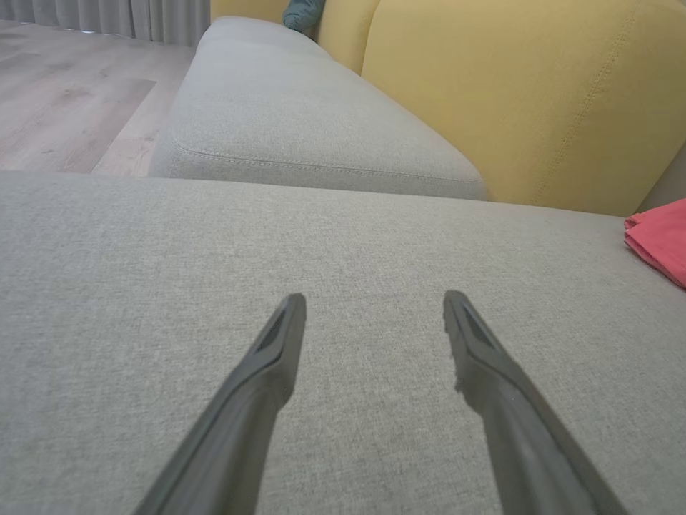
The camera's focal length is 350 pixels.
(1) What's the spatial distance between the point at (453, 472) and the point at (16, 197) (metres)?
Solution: 0.334
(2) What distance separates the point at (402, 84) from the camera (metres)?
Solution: 1.084
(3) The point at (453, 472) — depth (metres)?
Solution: 0.137
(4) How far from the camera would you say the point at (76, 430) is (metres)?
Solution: 0.131
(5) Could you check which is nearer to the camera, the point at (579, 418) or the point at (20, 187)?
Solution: point at (579, 418)
